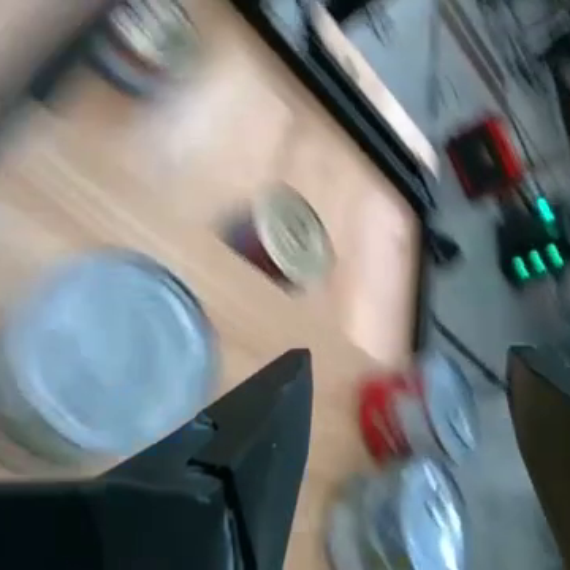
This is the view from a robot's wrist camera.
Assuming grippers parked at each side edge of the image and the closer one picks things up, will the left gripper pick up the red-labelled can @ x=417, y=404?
No
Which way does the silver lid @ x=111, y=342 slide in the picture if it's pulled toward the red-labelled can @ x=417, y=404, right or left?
Right
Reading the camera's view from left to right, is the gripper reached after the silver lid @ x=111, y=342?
Yes
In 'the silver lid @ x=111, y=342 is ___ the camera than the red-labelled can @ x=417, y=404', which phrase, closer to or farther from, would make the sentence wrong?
Farther from
